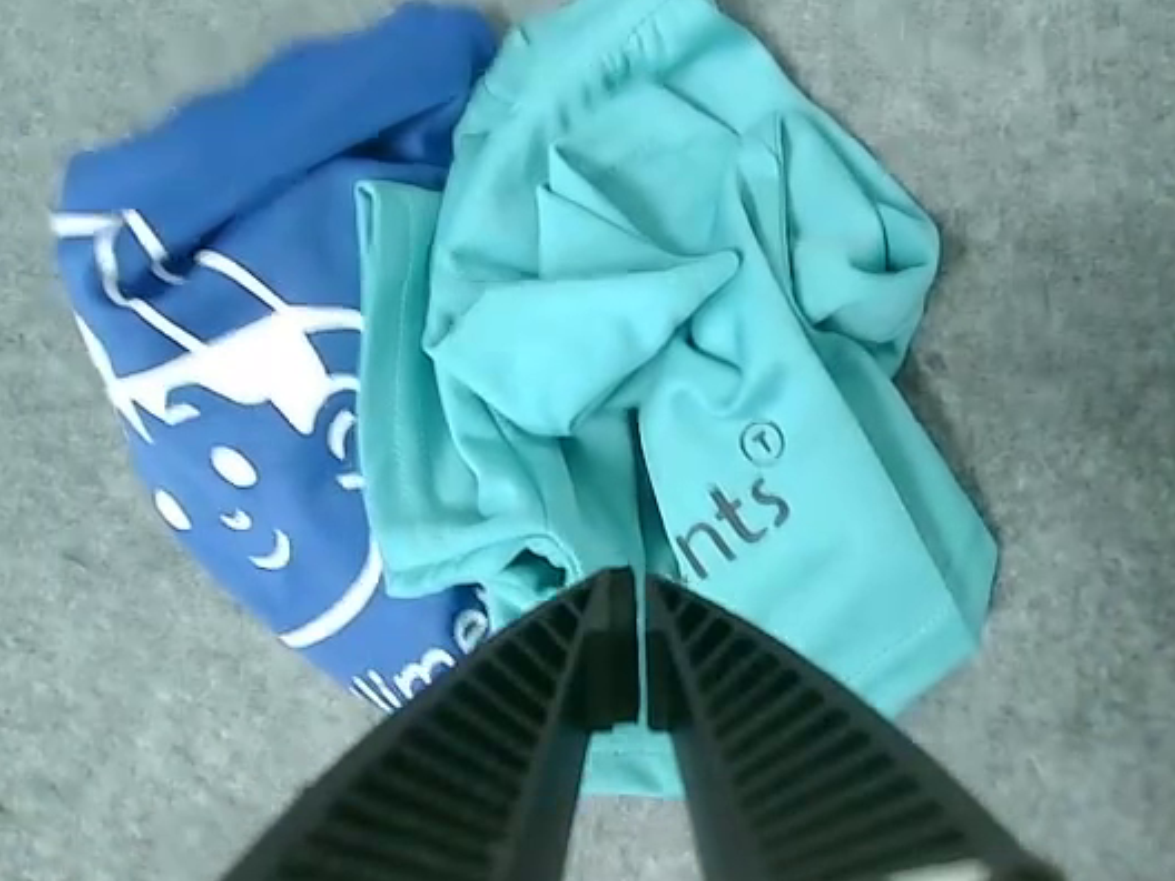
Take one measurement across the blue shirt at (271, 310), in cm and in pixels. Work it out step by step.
Physical size ≈ 15.8 cm
Opposite edges: (265, 624), (276, 54)
Size in the image = √((276 − 265)² + (624 − 54)²) = 570 px
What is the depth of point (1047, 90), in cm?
28.2
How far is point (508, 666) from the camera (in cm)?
10.9
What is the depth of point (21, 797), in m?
0.311
